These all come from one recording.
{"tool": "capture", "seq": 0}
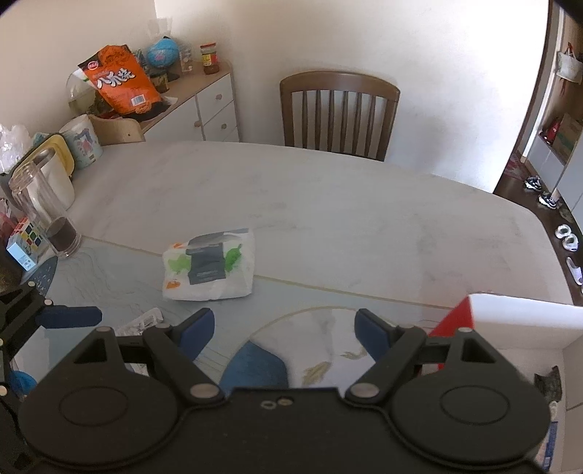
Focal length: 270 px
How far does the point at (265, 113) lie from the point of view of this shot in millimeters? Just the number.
1086
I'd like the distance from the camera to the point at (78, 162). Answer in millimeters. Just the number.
532
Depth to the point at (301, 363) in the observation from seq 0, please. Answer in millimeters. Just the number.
265
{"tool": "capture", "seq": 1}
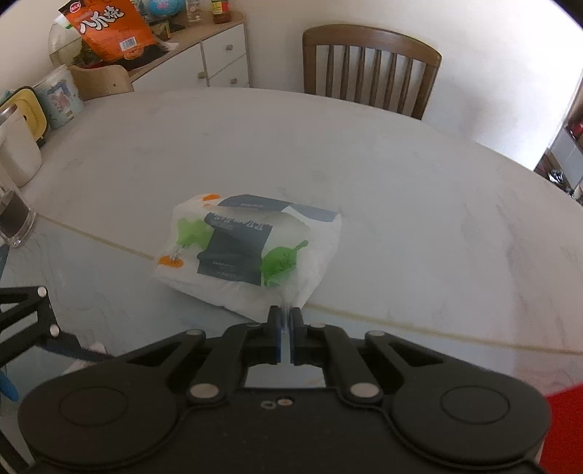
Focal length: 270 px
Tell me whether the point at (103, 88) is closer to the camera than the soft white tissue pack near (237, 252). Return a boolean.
False
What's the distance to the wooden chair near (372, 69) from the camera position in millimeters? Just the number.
730
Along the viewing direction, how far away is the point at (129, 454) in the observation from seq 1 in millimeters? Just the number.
32
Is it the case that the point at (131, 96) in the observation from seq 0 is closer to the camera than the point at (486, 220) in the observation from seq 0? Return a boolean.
False
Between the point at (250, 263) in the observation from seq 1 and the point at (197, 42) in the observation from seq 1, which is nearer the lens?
point at (250, 263) in the observation from seq 1
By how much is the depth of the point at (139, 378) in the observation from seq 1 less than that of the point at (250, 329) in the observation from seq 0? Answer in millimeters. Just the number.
233
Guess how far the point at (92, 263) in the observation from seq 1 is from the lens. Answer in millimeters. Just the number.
209
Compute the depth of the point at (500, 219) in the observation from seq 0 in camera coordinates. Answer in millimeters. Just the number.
387
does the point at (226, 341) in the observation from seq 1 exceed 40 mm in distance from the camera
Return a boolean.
True
